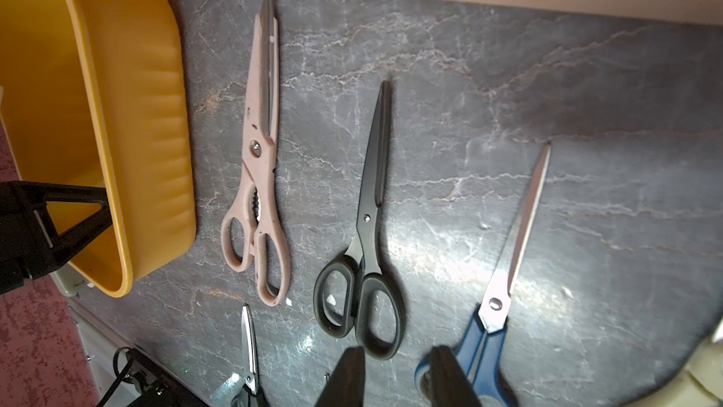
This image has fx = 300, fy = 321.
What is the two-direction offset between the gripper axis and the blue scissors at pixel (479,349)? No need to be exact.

5 centimeters right and 7 centimeters down

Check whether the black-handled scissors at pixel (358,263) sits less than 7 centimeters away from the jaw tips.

no

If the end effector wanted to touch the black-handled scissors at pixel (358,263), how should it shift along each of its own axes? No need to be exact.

2 centimeters left, 4 centimeters down and 10 centimeters forward

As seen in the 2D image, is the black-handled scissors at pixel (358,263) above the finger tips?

yes

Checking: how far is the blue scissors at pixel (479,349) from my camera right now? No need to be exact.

18 centimeters

